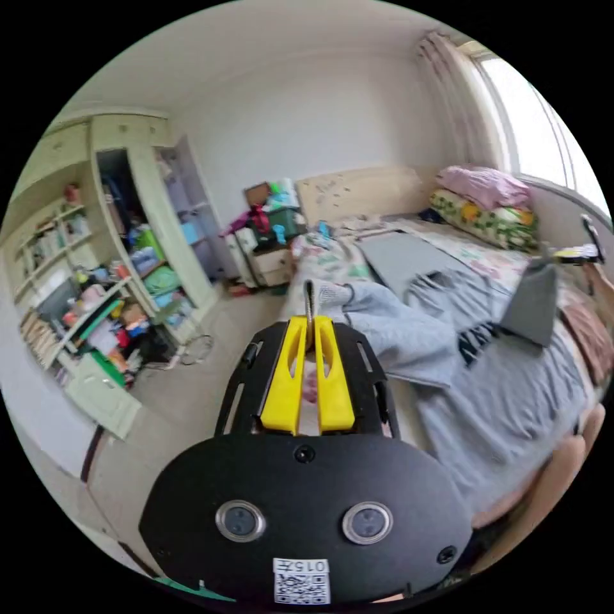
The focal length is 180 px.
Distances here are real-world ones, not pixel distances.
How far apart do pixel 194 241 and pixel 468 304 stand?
391.1 cm

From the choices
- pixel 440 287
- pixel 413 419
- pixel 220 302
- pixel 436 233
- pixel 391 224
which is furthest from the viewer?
pixel 220 302

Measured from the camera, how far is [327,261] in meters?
1.599

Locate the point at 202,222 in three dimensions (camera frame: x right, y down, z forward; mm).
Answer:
(-2074, -1761, 2886)

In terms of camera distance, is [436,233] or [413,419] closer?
[413,419]

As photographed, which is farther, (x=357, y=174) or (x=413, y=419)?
(x=357, y=174)

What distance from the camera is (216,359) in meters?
1.860

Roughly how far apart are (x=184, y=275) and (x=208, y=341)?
4.136 feet

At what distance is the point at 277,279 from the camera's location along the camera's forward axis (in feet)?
8.544

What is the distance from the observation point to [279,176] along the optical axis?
239.0cm

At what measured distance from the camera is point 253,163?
2.264 meters

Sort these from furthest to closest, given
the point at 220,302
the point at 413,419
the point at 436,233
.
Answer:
the point at 220,302 → the point at 436,233 → the point at 413,419

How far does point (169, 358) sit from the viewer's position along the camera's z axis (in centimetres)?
201.3

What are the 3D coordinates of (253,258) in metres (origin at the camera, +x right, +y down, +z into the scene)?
(-0.843, -0.833, 2.601)

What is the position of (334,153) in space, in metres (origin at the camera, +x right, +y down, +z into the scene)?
(0.396, -2.465, 2.110)

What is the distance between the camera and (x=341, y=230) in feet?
7.294

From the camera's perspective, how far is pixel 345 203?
250.1 centimetres

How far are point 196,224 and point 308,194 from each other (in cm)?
223.3

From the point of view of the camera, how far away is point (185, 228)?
2.624 metres

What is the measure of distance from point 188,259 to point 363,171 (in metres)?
3.234

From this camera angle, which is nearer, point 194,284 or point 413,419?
point 413,419

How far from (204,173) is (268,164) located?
125.1 centimetres

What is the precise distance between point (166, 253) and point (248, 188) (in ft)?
5.549
